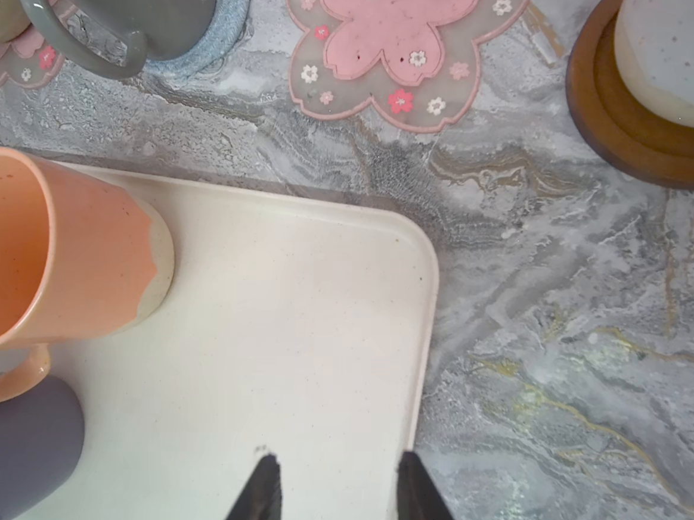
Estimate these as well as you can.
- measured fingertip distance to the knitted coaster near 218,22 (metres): 0.28
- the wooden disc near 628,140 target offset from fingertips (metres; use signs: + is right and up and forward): +0.15, +0.04, +0.14
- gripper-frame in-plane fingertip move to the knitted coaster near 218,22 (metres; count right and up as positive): -0.08, +0.09
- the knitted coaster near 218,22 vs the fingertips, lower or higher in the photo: higher
